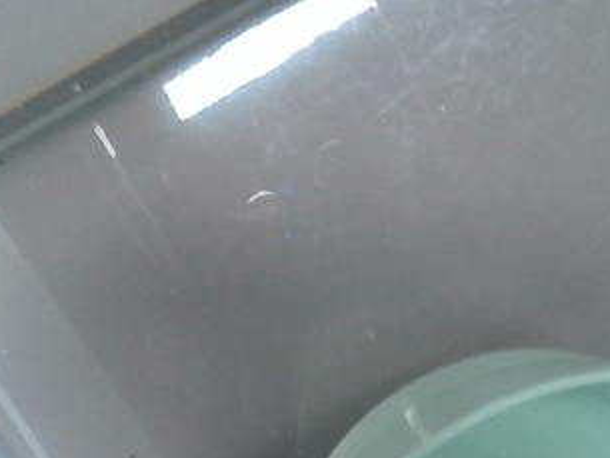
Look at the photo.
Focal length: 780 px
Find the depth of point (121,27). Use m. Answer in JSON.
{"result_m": 0.19}
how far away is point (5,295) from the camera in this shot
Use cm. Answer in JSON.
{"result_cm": 20}
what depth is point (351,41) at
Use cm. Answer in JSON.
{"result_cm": 19}
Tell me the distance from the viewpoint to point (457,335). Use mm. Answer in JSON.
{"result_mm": 197}
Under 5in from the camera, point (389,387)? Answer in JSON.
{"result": false}
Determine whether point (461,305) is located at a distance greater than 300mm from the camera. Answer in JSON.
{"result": false}
